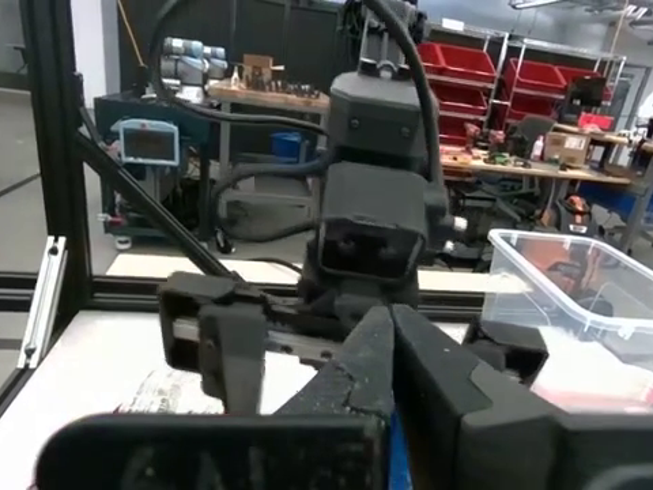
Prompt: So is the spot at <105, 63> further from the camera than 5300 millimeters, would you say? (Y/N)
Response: N

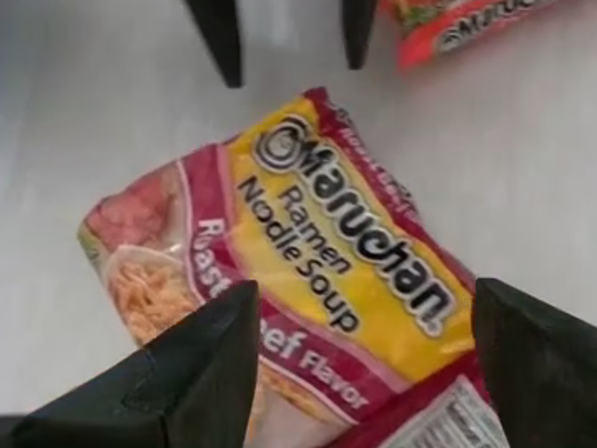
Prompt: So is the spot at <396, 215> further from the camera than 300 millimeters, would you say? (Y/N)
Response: N

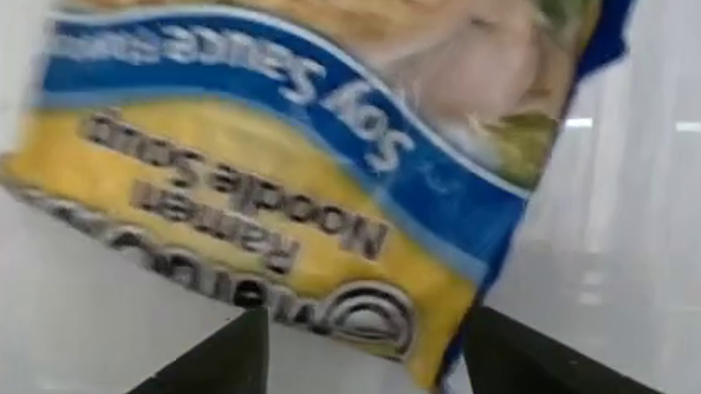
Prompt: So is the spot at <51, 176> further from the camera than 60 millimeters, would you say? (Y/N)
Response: Y

